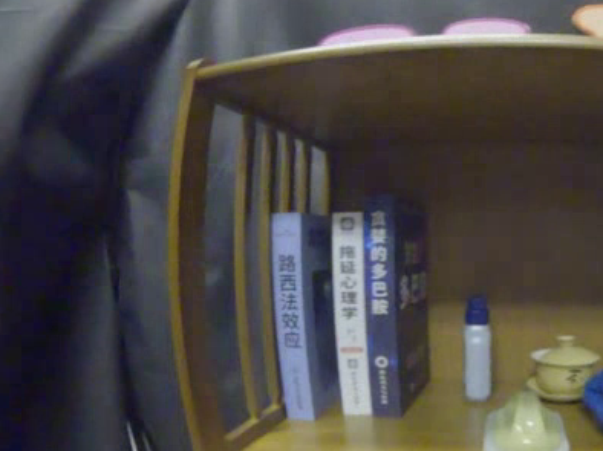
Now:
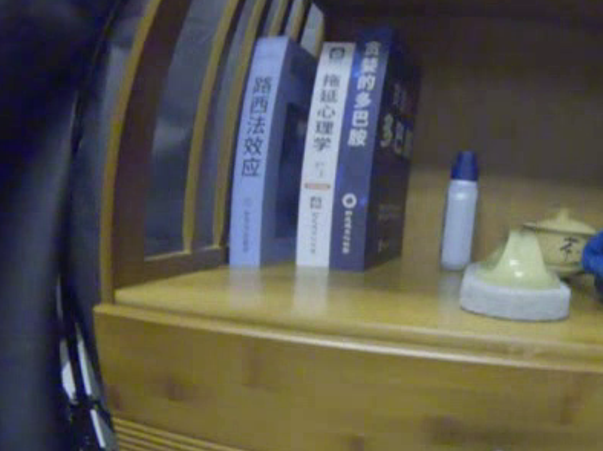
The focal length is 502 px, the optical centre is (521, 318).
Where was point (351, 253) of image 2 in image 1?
[389, 403]
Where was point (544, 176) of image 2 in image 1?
[548, 299]
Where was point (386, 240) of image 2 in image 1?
[416, 380]
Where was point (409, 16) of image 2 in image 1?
[404, 145]
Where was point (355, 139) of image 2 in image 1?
[378, 308]
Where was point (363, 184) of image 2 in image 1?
[391, 346]
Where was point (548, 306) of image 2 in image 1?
out of view
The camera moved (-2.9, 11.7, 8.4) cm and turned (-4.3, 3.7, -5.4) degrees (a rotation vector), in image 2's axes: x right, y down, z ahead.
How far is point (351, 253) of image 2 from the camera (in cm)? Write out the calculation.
Same point in image 1: (389, 403)
Lens distortion: too large to triangulate
Depth ~ 44.1 cm
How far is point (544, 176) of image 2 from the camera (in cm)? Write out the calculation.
Same point in image 1: (548, 299)
Lens distortion: too large to triangulate
Depth ~ 59.0 cm
